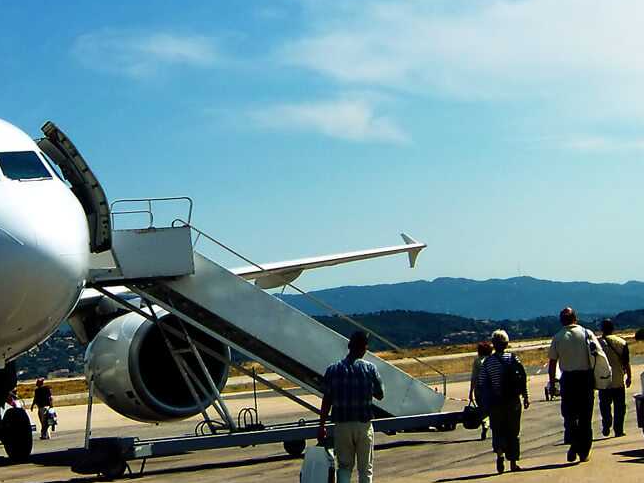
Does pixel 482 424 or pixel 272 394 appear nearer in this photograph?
pixel 482 424

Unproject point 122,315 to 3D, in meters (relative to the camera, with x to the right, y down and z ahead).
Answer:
(-3.59, 1.35, 21.61)

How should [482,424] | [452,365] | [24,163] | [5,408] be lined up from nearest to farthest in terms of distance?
[24,163] → [482,424] → [5,408] → [452,365]

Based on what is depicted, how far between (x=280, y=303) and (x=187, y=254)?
1.68 m

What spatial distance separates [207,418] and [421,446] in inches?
142

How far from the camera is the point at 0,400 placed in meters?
20.9

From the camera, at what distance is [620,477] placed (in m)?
12.7

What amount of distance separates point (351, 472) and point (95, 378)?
1024cm

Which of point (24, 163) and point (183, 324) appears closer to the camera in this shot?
point (24, 163)

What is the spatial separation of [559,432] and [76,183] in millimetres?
8782

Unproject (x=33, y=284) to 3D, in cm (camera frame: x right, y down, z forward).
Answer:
(-306, 47, 1262)

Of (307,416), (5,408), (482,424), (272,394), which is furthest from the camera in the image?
(272,394)

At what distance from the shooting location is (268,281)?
23008 mm

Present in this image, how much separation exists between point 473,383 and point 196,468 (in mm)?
4365

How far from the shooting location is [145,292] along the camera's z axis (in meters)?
18.4

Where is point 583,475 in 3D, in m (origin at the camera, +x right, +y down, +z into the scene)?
(2.64, 2.38, 13.14)

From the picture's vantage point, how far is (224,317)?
18721 millimetres

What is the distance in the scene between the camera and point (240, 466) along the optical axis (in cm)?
1729

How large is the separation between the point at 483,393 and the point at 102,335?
8.30 metres

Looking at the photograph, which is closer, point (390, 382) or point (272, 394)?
point (390, 382)

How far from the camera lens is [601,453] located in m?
15.5

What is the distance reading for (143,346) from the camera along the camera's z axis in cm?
1993

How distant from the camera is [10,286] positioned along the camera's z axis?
12.5 m
